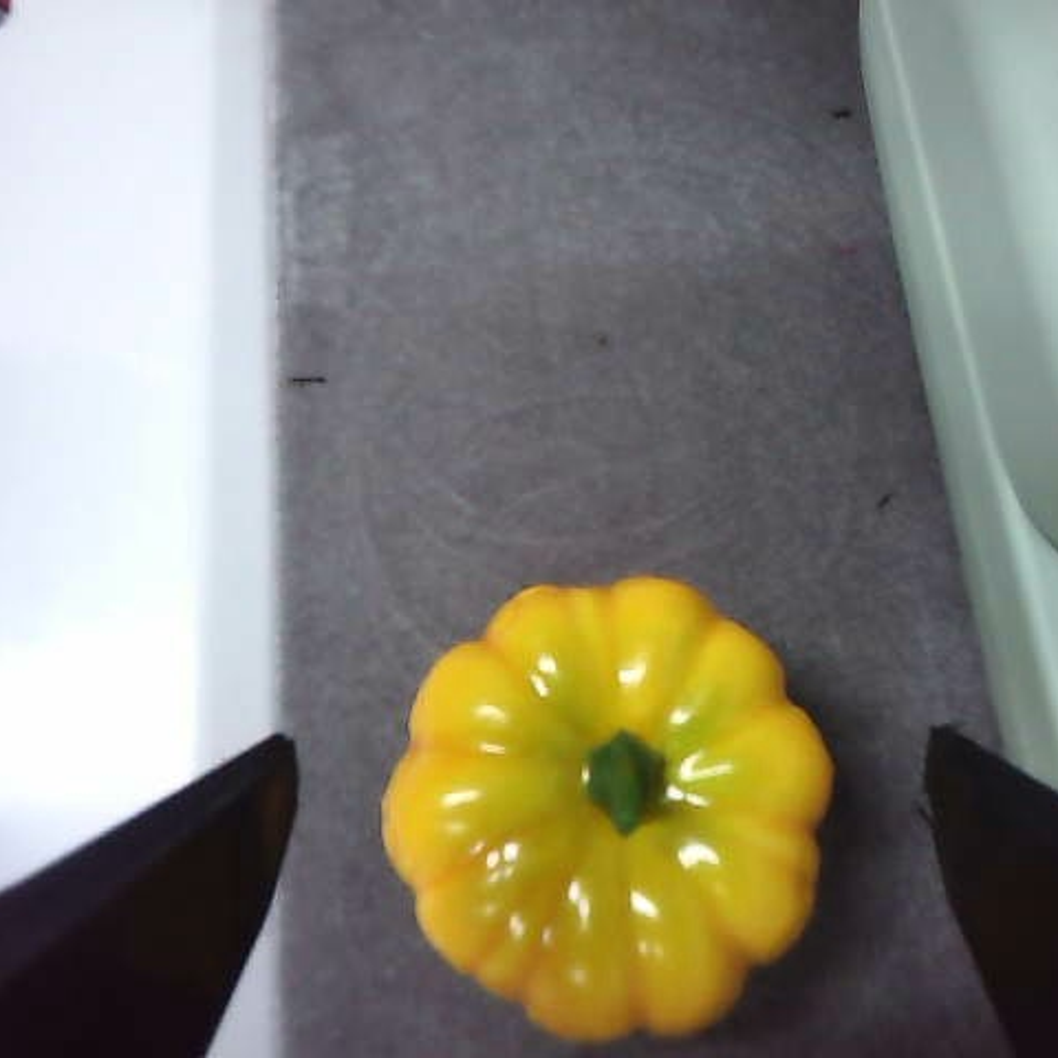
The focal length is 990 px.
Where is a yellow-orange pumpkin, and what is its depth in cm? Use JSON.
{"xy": [609, 805], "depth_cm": 16.1}
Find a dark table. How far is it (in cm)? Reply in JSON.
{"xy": [594, 331], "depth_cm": 24.8}
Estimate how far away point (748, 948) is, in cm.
15.9
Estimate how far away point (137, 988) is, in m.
0.089
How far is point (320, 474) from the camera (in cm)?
23.7
